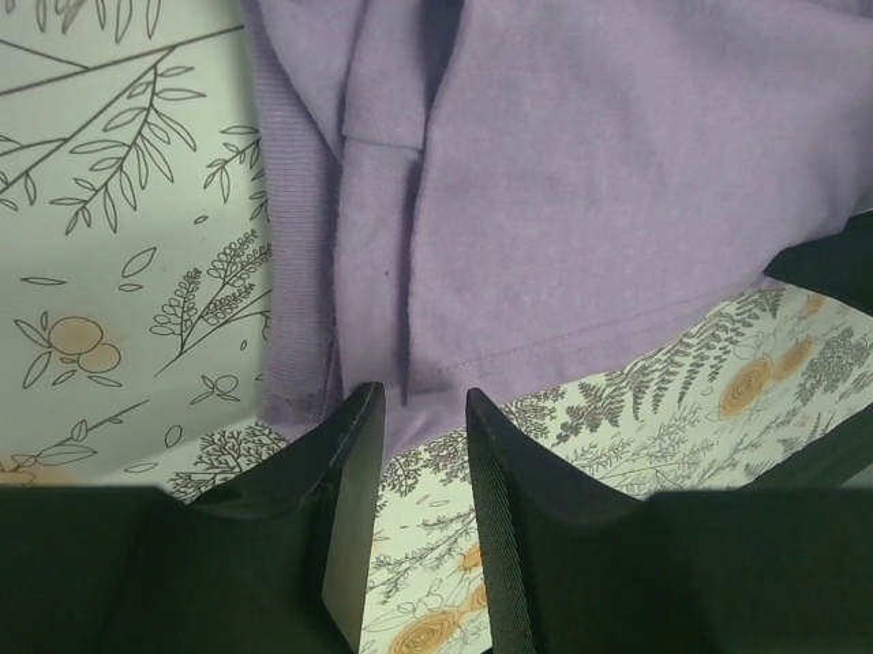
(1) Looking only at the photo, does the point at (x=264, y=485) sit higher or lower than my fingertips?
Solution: lower
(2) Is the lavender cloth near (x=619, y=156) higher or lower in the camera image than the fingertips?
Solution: higher
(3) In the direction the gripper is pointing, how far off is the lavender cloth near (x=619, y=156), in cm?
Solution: roughly 5.0 centimetres
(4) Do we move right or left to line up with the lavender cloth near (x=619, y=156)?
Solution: right
